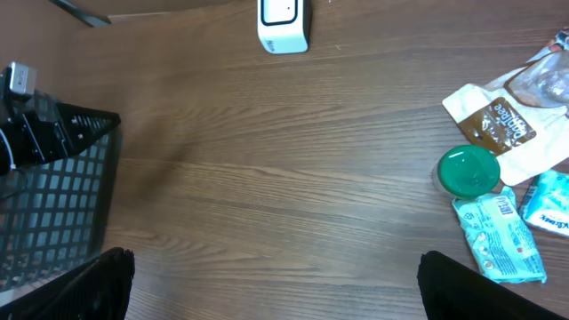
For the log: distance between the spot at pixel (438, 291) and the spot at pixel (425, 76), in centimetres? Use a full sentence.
The spot at pixel (425, 76) lies at a distance from the spot at pixel (438, 291) of about 47 cm.

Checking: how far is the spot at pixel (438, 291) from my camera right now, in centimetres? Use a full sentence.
In camera coordinates, the spot at pixel (438, 291) has a depth of 9 cm.

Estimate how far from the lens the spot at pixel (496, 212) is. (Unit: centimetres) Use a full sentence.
Along the camera's viewing axis, the spot at pixel (496, 212) is 38 cm out.

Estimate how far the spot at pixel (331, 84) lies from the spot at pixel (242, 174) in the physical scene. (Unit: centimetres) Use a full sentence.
The spot at pixel (331, 84) lies at a distance from the spot at pixel (242, 174) of about 24 cm.

